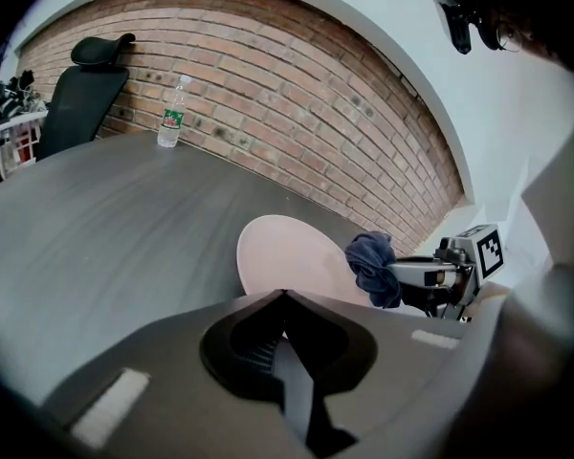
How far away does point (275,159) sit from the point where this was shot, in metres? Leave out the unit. 0.519
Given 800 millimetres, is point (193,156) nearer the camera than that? Yes.
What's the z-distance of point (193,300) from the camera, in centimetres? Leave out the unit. 13.3
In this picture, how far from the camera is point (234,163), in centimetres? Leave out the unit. 51.0
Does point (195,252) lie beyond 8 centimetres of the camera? Yes.
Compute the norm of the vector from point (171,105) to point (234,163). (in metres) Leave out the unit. 0.297
